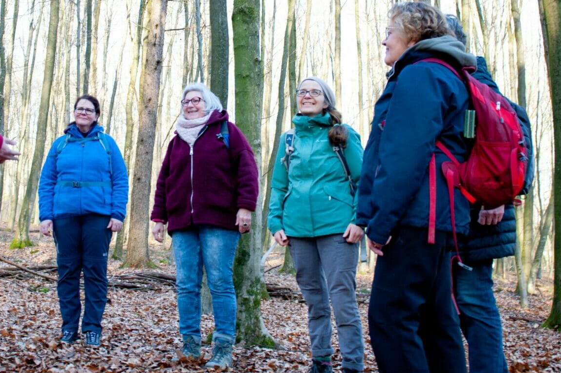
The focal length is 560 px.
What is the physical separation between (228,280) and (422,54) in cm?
226

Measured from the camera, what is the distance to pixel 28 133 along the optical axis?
26458 mm

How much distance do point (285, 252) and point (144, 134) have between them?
6397mm

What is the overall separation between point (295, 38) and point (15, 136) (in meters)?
24.6

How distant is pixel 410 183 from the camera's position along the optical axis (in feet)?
7.69

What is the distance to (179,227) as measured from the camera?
162 inches

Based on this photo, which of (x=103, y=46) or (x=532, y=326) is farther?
(x=103, y=46)

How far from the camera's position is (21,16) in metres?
21.1

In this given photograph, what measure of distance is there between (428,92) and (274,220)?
63.0 inches

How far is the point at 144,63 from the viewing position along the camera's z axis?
32.0 ft

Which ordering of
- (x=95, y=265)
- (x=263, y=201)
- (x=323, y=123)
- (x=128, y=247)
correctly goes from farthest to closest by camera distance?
(x=263, y=201), (x=128, y=247), (x=95, y=265), (x=323, y=123)

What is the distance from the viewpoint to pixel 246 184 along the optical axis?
4.13 meters

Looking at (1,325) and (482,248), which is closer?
(482,248)

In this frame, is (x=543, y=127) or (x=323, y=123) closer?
(x=323, y=123)

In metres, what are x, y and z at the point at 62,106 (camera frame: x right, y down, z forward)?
(-12.09, -4.40, 29.83)

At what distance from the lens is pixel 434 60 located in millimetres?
2536

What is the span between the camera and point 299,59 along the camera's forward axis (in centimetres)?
1799

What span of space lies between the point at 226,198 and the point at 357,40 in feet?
60.7

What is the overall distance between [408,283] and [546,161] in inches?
1255

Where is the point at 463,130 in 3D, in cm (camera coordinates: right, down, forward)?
(79, -25, 258)

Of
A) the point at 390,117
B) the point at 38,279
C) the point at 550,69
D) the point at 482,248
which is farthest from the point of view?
the point at 38,279

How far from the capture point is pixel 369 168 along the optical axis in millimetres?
2542

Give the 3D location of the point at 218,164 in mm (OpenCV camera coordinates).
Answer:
(-466, -162, 4157)
